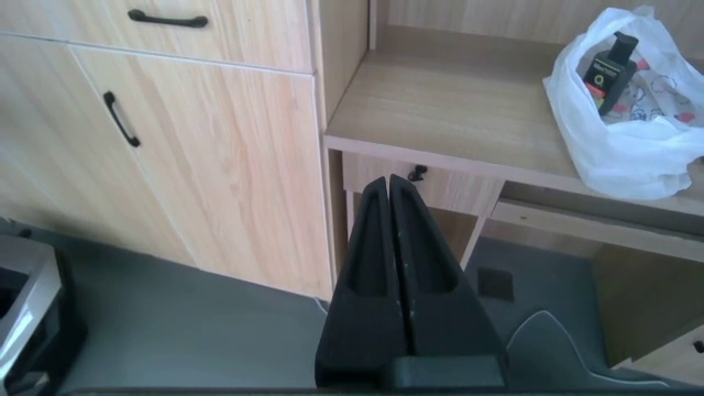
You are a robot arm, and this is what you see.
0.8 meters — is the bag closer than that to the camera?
yep

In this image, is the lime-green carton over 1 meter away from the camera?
no lime-green carton in view

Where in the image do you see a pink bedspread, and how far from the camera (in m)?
no pink bedspread visible

